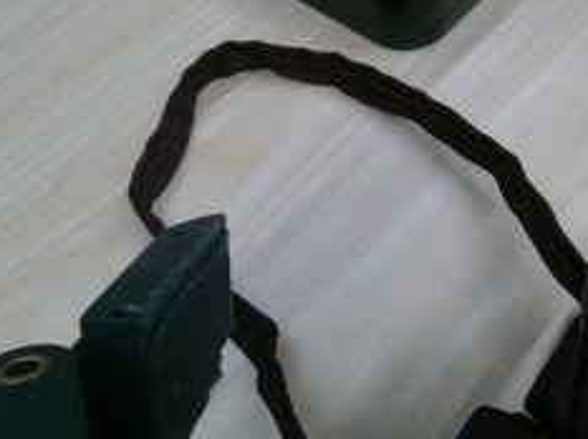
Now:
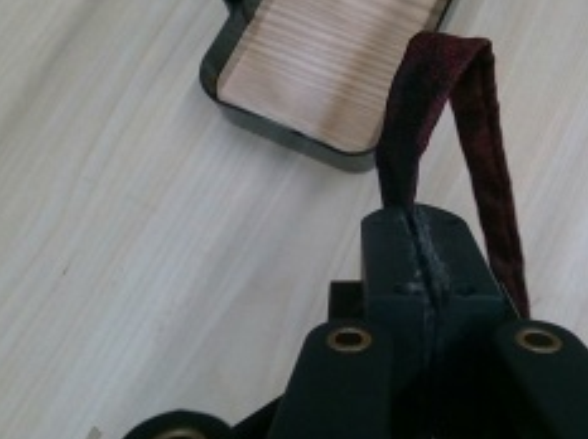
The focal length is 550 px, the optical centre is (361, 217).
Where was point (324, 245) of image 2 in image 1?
[321, 123]
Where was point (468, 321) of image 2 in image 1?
on the gripper
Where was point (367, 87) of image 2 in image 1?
out of view
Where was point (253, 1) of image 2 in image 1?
out of view
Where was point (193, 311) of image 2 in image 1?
[117, 161]
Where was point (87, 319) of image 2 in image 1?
out of view
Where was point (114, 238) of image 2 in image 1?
[67, 64]
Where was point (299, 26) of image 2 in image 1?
out of view
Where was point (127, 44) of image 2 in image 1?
out of view
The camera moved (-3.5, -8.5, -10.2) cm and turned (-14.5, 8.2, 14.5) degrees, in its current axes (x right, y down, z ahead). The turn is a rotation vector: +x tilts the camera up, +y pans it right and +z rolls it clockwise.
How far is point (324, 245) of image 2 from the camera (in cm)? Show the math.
Same point in image 1: (321, 123)
Lens distortion: small
Without the rotation = (321, 123) rotated by (14.5, -8.2, -14.5) degrees = (191, -8)
Parallax in y = -8 − 245 = -253 px
Pixels from centre = -8 − 217 = -225 px
Depth = (focal length × move down − pixels from centre × move ahead) ÷ parallax = (550 × (-8.5) − (-225) × (-10.2)) ÷ (-253) = (-4675 − 2295) ÷ (-253) = -6970 ÷ (-253) = 27.5 cm
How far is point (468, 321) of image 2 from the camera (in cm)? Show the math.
Same point in image 1: it moves with the camera, so can't triangulate
Depth ≈ 8.2 cm
